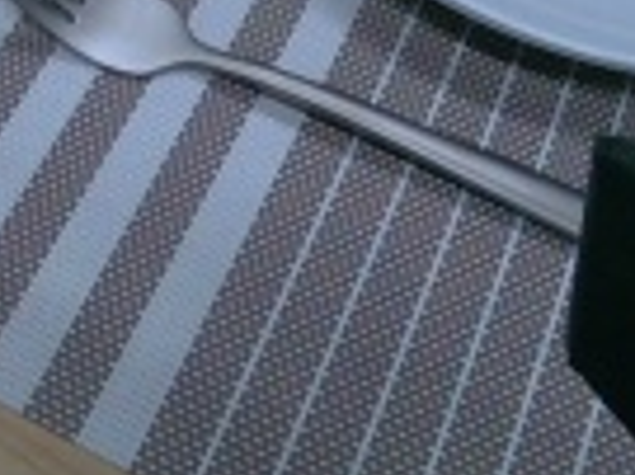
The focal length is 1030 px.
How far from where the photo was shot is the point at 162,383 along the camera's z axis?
0.201m

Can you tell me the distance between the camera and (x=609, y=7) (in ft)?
0.836

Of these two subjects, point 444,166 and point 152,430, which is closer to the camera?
point 152,430

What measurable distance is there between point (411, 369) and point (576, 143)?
0.068 meters

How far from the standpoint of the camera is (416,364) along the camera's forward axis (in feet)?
0.705

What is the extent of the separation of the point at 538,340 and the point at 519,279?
13 mm

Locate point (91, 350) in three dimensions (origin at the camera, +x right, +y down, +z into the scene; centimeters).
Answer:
(-4.5, 2.2, 20.0)

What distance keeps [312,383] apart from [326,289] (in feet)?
0.065

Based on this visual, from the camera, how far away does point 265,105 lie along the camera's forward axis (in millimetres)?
229

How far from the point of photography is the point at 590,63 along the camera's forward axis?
0.253 m

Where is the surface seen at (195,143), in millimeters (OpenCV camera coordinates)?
(-27, -21, 222)

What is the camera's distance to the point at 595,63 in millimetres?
253

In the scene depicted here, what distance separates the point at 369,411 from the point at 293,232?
0.039m

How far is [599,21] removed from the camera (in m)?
0.249

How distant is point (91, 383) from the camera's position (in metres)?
0.198

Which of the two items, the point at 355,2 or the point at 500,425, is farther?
the point at 355,2
